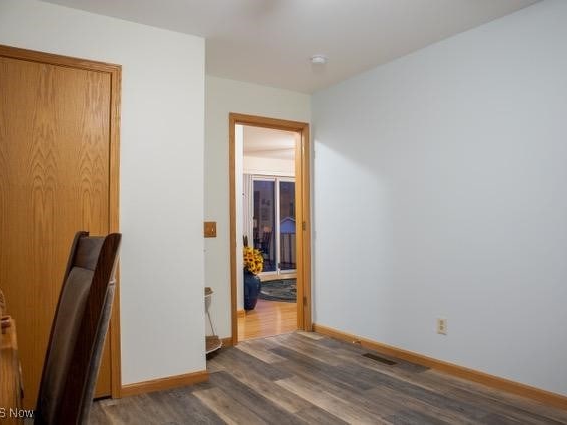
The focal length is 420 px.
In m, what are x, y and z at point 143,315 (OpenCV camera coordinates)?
(-0.91, 0.67, 2.76)

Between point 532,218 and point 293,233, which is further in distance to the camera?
point 293,233

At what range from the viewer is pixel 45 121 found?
2.53 meters

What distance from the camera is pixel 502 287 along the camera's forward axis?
104 inches

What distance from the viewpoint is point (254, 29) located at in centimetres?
285

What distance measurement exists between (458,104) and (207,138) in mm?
2090

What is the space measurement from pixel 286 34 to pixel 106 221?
5.74ft

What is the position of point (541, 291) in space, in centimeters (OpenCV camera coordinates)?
(154, 47, 245)

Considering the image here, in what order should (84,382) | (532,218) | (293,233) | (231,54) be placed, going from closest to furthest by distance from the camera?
(84,382) < (532,218) < (231,54) < (293,233)

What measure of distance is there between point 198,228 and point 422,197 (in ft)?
5.54

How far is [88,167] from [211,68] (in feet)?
4.88

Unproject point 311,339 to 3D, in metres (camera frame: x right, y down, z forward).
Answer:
(0.26, 1.20, 3.92)

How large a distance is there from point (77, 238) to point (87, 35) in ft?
6.63

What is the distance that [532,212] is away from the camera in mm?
2487

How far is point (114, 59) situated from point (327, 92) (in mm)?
2095

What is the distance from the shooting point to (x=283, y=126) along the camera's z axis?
4.17 metres

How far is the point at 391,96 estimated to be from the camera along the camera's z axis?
3.46m

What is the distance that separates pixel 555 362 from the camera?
2375 mm

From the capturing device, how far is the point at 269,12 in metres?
2.60

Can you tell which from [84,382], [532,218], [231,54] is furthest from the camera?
[231,54]

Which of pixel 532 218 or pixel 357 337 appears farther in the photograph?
pixel 357 337

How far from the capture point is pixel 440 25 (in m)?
2.78

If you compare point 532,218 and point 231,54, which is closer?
point 532,218
